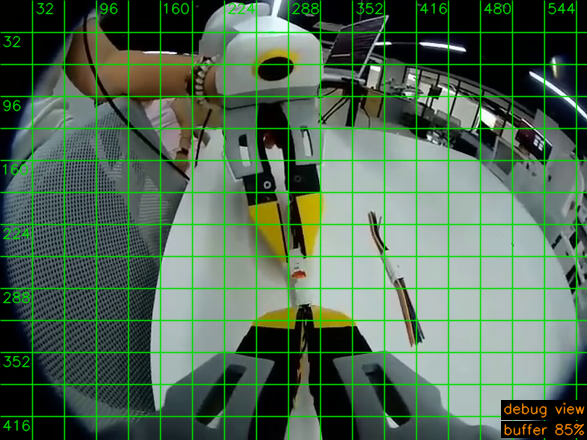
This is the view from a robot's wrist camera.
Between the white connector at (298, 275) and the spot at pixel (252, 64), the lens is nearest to the spot at pixel (252, 64).
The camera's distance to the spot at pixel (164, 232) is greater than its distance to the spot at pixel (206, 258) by 3cm.
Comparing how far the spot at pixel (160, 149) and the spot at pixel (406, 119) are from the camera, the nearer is the spot at pixel (160, 149).
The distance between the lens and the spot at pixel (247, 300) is 14cm.
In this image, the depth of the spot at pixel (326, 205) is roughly 24cm.
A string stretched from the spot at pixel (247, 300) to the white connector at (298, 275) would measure 5cm.
